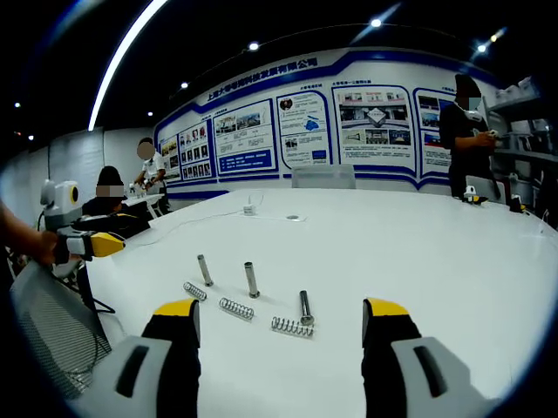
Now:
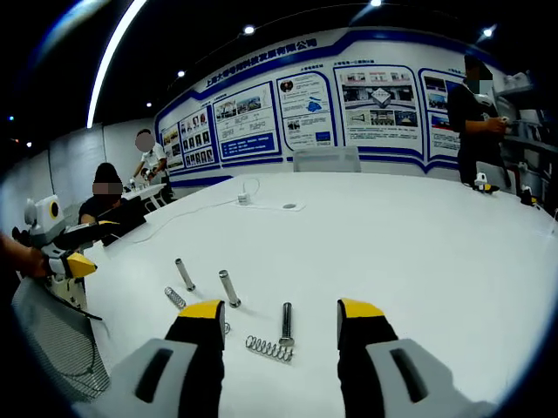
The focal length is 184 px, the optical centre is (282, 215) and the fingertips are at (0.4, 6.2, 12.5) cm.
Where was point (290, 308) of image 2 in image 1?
[306, 295]
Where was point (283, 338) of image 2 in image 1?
[305, 316]
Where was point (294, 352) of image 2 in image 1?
[314, 329]
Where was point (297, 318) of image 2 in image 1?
[313, 304]
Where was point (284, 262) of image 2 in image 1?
[295, 262]
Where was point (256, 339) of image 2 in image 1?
[280, 319]
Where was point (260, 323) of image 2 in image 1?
[280, 309]
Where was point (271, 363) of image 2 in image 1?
[294, 339]
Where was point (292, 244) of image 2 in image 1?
[300, 248]
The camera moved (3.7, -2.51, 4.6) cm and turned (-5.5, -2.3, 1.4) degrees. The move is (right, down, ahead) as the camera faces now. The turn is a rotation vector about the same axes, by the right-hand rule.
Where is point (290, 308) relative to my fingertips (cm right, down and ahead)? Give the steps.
Same point in image 1: (306, 295)
Lens distortion: too large to triangulate
Depth ≈ 20.2 cm
Right of the camera ≈ 1.0 cm
Down from the camera ≈ 11.2 cm
Offset = (right, down, depth) − fingertips = (1.0, 11.2, 20.2) − (0.4, 6.2, 12.5) = (0.6, 5.0, 7.7) cm
Between the fingers? no
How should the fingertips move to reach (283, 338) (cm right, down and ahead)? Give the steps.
Same point in image 1: (305, 316)
Lens distortion: too large to triangulate
Depth ≈ 15.8 cm
Right of the camera ≈ 0.2 cm
Down from the camera ≈ 12.5 cm
Offset = (right, down, depth) − fingertips = (0.2, 12.5, 15.8) − (0.4, 6.2, 12.5) = (-0.2, 6.3, 3.3) cm
Between the fingers? no
